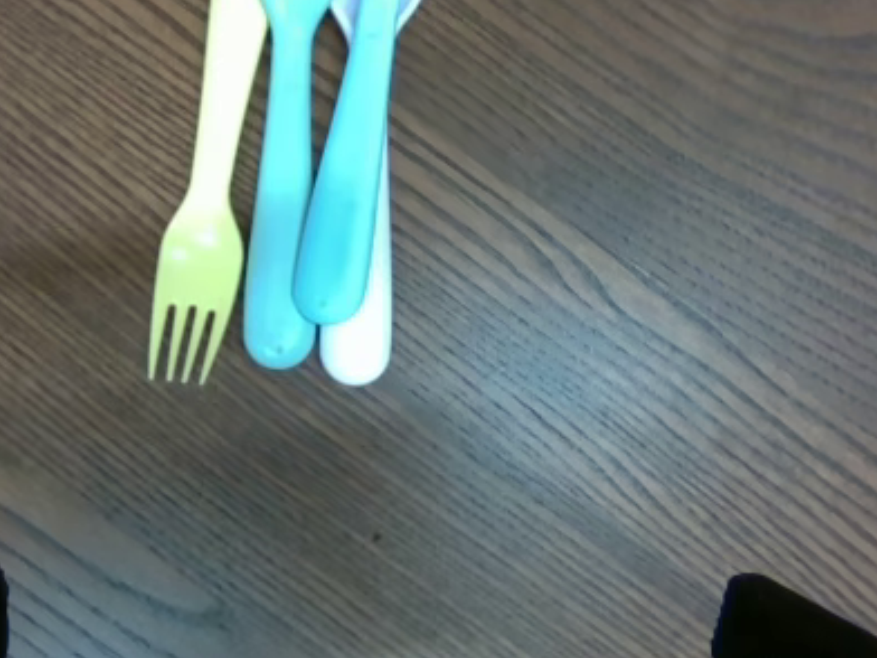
[INFO] the spoon at (356, 339) sideways distance from gripper (inches; count right as positive): -0.1
[INFO] the yellow fork at (202, 251) side relative to gripper (left/right): left
[INFO] the spoon at (356, 339) along-axis distance ahead of gripper (inches): 5.1
